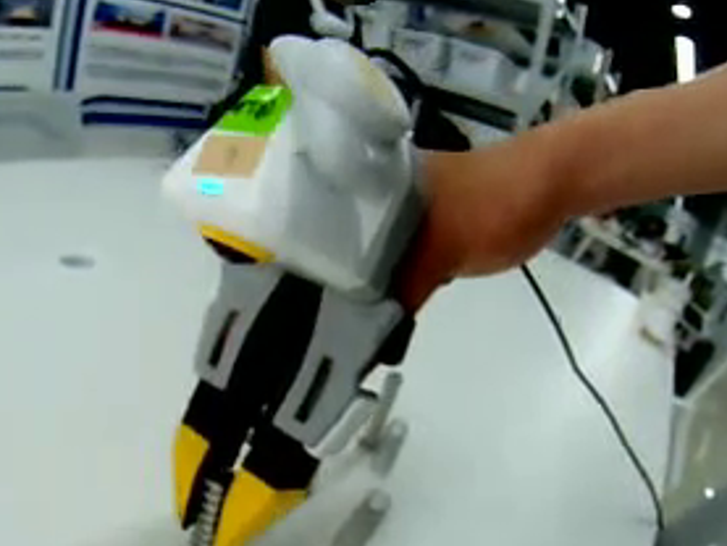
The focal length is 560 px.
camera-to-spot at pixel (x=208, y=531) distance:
22.1 cm
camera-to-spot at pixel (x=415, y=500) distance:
34.3 cm
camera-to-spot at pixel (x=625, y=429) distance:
59.8 cm
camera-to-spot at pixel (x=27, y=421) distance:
28.2 cm
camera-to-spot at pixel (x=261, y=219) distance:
15.8 cm
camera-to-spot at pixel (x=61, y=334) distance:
39.0 cm
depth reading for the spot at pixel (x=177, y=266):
60.0 cm
